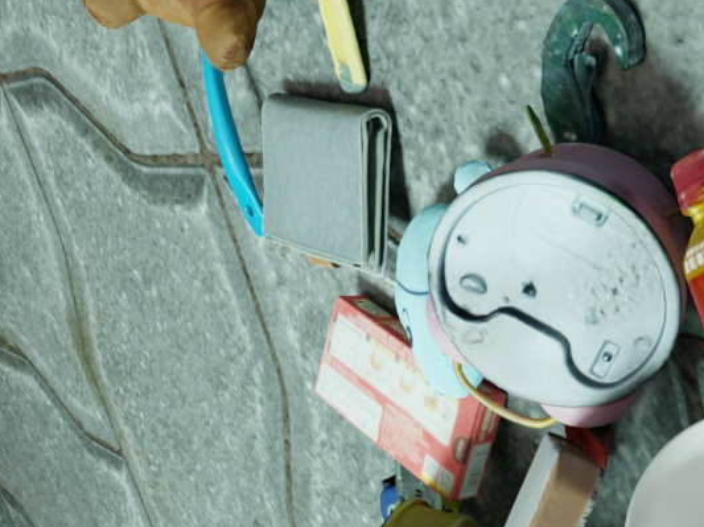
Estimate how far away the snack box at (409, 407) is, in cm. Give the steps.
Endpoints: (327, 330), (486, 463)
True span ≈ 13.5 cm
Span in the image = √((486 − 327)² + (463 − 330)²) = 207 px
Focal length ≈ 1210 px
Depth = focal length × true span / span in the image = 1210 × 13.5 / 207 = 78.9 cm
